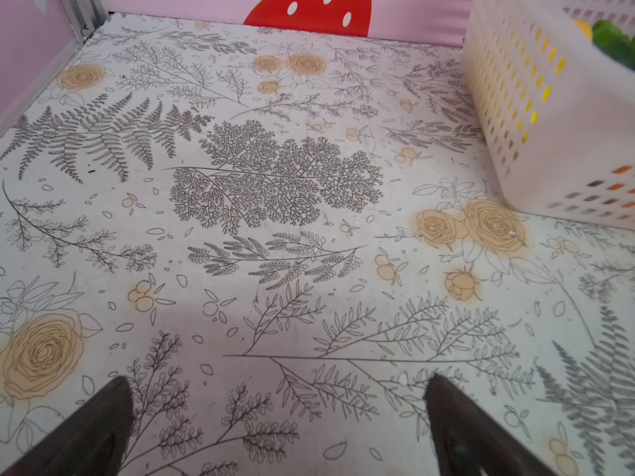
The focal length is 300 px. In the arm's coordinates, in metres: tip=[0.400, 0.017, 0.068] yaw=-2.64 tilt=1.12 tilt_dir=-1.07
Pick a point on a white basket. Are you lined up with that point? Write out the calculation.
White basket: at (607, 145)
Spot straight below the gripper: (278, 418)
Error right in the picture ≈ 0.166 m
Error up in the picture ≈ 0.103 m
Picture right, in the arm's axes = (cos(yaw), sin(yaw)) = (cos(-2.64), sin(-2.64)) = (-0.877, -0.481)
Picture up, in the arm's axes = (-sin(yaw), cos(yaw)) = (0.481, -0.877)
Move = error right * picture right + error up * picture up = 0.166 * (-0.877, -0.481) + 0.103 * (0.481, -0.877) = (-0.096, -0.170) m
New position = tip + move = (0.400, 0.017) + (-0.096, -0.170) = (0.304, -0.153) m
Length of the move = sqrt((-0.096)^2 + (-0.170)^2) = 0.195 m
Lined up (within 0.02 m)? 0.195 >= 0.02, so no
